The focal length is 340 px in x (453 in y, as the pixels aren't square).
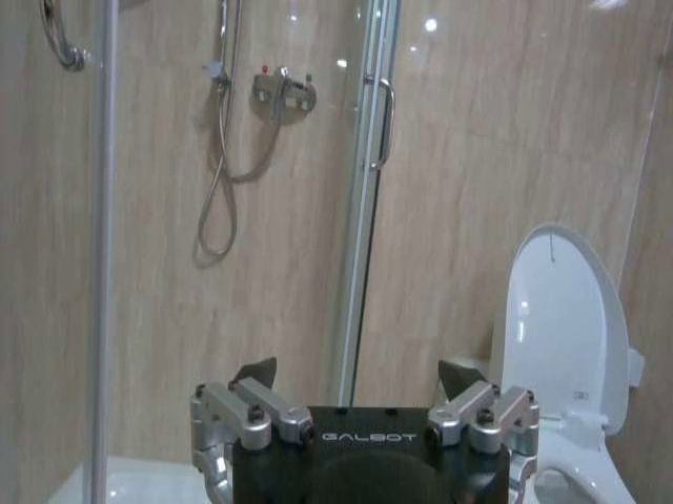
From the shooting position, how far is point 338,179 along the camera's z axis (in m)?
1.19

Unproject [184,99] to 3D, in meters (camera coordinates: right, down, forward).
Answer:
(-0.519, -0.376, 1.107)

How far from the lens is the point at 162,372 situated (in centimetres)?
116.6

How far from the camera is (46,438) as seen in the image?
98.0 cm

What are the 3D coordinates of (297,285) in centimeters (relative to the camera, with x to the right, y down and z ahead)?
(-16.7, 8.1, 120.3)

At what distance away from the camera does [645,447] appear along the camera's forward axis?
3.964ft

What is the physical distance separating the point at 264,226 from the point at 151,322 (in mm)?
450

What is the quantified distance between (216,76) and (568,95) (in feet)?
4.05

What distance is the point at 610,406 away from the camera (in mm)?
1032

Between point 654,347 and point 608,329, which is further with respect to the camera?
point 654,347

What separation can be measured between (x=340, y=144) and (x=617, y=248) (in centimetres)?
113.9

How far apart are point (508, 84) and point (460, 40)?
21.6 centimetres

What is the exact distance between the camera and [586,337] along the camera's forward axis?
1057 millimetres

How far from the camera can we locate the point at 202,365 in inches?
46.53

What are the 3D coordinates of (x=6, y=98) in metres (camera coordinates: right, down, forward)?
(-0.750, -0.258, 0.757)

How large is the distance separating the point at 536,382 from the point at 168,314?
1.18 meters

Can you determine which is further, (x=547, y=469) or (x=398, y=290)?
(x=398, y=290)

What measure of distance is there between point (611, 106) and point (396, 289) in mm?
961

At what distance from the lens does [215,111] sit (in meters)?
1.12

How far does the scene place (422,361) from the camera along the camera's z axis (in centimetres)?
128.7
